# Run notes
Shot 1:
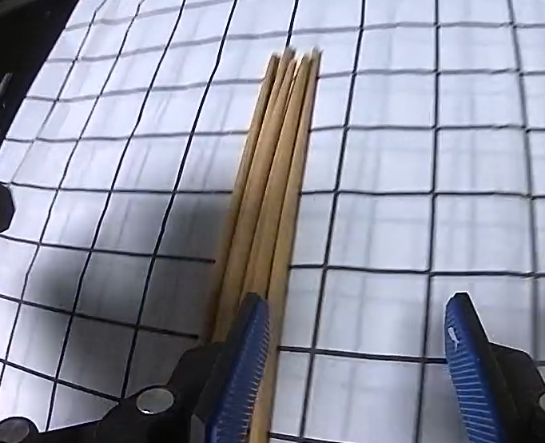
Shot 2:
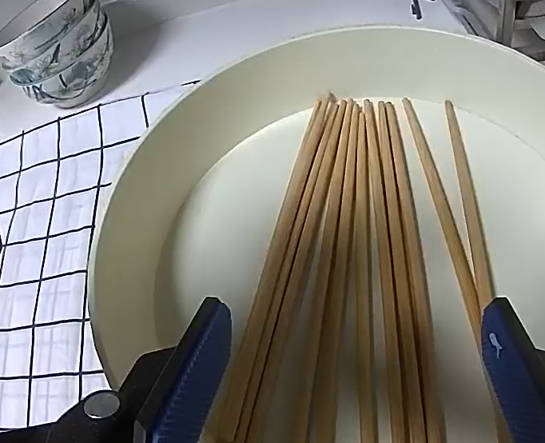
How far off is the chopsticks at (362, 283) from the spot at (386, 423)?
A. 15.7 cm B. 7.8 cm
B

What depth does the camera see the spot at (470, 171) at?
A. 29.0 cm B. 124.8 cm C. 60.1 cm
A

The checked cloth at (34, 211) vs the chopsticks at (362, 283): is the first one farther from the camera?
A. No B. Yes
B

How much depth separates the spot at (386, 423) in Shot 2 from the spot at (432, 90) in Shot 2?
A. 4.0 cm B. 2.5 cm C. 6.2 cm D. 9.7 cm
D

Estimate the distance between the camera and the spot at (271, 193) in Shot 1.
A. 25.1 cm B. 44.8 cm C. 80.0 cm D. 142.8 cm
A

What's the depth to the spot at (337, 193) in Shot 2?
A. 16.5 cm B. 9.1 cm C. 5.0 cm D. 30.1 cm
D

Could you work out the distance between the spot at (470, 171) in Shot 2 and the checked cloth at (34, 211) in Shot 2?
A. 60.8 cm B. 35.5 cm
B

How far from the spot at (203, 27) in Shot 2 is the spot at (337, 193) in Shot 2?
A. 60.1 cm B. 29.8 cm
B

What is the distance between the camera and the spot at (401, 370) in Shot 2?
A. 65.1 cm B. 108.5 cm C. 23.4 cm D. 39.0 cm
C

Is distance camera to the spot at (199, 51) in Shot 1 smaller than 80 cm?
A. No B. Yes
B

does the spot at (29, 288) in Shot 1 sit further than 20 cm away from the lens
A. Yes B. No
A

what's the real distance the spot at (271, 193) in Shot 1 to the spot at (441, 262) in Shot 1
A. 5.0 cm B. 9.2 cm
B

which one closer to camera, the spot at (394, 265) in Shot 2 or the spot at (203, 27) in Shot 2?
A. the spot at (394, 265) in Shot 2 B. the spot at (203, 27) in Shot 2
A

